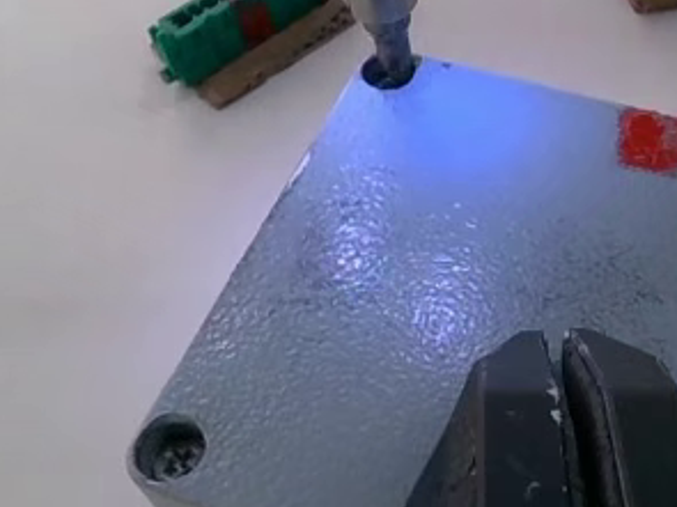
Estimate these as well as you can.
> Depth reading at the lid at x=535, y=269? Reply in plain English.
It's 3.9 inches away.
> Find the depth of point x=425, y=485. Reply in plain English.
Somewhere near 3.3 inches.
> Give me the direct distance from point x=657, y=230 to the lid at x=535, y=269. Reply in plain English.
About 0.6 inches.
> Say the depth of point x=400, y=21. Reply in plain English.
4.4 inches.
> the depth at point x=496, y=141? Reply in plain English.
It's about 4.4 inches away.
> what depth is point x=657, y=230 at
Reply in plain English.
Looks like 3.9 inches.
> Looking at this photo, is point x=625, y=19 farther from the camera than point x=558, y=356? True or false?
True
